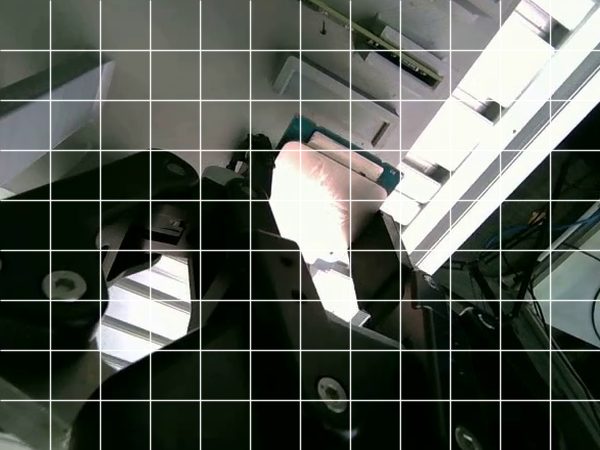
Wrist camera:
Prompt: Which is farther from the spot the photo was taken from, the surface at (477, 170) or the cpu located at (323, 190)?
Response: the surface at (477, 170)

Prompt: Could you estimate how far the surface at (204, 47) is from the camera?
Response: 6.9 in

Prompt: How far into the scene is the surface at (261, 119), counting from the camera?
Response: 7.6 in

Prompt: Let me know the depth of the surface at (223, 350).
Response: 2.8 in

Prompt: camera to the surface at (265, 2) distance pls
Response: 6.5 in

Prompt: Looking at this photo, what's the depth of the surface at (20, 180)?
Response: 8.3 in

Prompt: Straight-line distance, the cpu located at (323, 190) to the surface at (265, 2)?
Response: 3.4 in

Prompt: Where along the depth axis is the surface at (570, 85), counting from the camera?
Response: 7.6 in

